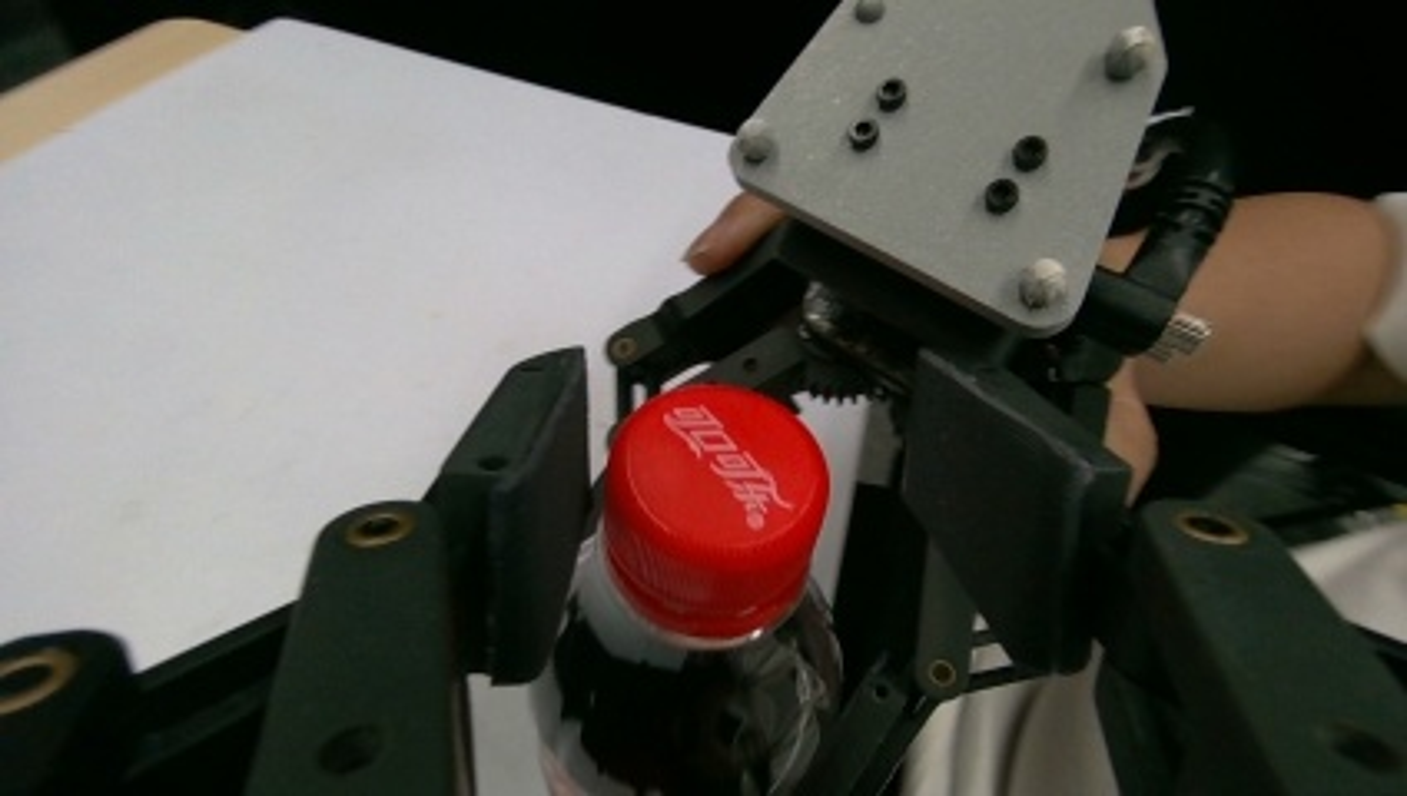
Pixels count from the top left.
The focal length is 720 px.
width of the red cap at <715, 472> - 0.029 metres
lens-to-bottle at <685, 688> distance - 0.117 metres
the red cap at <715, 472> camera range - 0.097 metres
